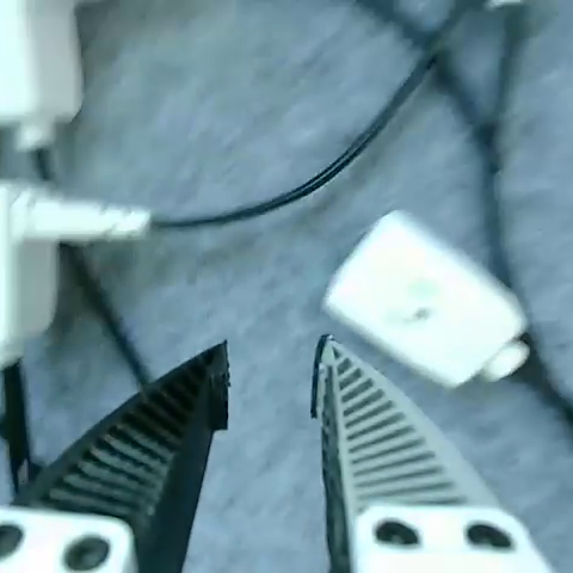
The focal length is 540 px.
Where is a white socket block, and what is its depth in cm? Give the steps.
Position in the image: (426, 300)
Edge pixels: (352, 252), (515, 368)
Apparent span = √((515 - 352)² + (368 - 252)²) = 200 px
Physical span ≈ 6.0 cm
Depth = focal length × physical span / apparent span = 540 × 6.0 / 200 = 16.2 cm
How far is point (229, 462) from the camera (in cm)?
20.3
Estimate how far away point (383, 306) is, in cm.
15.9
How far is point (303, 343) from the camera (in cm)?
18.7
